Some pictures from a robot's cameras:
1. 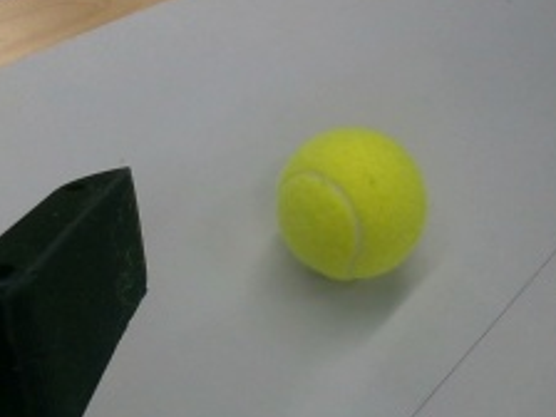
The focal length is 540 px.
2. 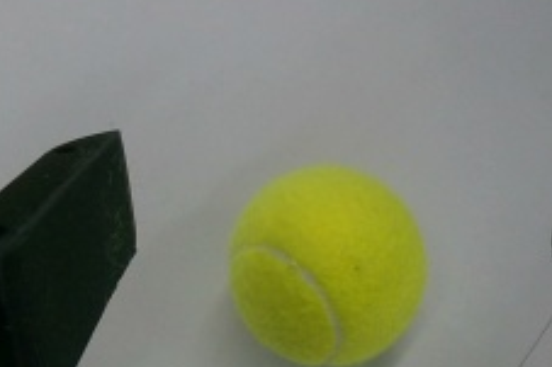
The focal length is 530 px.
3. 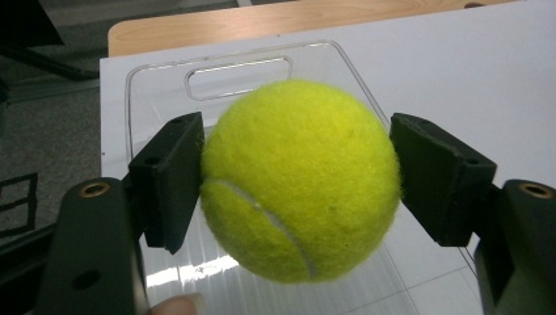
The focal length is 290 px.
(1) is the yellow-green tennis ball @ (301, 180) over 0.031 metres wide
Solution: Yes
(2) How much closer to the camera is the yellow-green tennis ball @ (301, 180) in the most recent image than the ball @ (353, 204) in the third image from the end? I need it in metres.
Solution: 0.129
